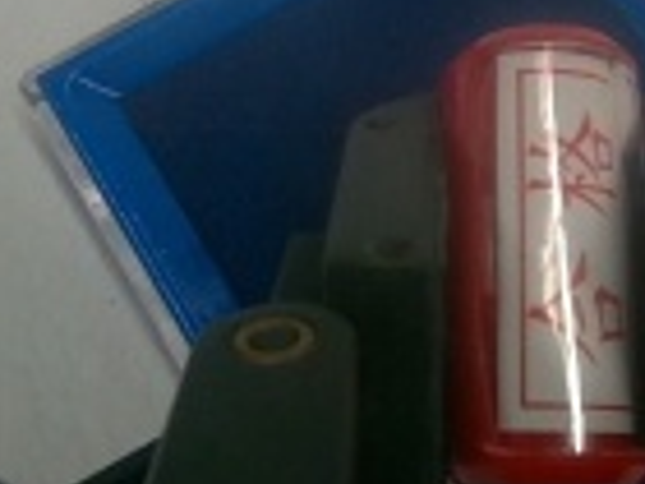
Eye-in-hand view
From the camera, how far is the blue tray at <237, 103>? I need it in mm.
137 millimetres from the camera.
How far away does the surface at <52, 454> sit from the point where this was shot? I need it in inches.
5.7 inches.
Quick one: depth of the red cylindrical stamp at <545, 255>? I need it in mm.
84 millimetres from the camera.
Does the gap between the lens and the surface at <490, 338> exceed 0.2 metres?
no
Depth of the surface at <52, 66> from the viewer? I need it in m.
0.139 metres or so.
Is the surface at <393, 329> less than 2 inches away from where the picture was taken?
no
